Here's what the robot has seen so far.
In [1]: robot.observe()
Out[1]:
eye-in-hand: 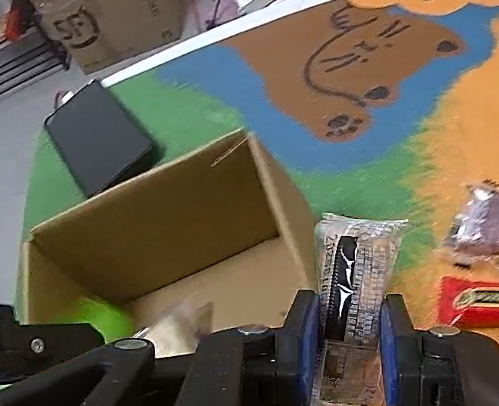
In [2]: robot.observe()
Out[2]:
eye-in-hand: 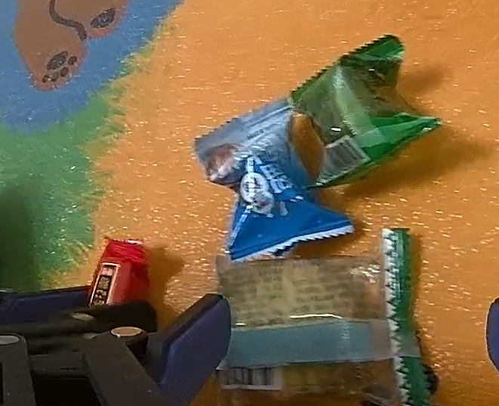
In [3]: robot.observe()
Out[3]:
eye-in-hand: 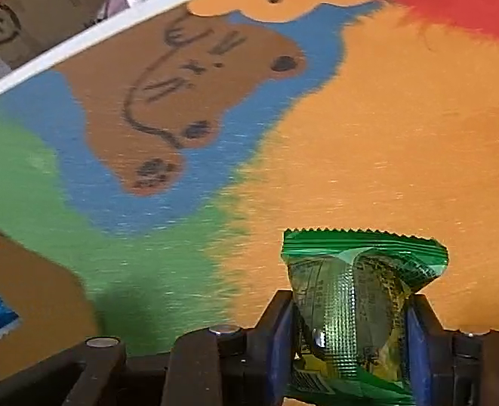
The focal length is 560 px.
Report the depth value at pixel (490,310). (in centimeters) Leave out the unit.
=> 24.9
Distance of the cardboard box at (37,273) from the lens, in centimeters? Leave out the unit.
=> 26.0
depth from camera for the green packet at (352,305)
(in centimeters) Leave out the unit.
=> 12.6
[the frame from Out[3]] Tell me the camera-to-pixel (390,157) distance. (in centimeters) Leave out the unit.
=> 31.0
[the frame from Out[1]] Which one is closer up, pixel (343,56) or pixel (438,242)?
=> pixel (438,242)
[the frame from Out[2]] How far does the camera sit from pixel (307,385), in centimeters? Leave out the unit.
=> 18.2
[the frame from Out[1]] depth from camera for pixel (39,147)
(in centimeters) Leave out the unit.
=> 55.7
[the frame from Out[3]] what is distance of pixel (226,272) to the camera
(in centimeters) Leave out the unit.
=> 31.1
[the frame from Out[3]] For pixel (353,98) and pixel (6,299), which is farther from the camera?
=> pixel (353,98)
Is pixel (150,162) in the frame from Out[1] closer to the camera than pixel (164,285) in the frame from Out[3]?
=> no
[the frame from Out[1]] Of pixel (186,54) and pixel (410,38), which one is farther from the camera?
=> pixel (186,54)
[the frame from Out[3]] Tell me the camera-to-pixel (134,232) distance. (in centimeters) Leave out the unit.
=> 34.7
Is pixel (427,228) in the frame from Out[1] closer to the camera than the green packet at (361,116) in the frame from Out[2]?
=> no
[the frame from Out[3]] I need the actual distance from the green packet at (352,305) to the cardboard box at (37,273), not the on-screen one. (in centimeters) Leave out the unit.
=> 18.4
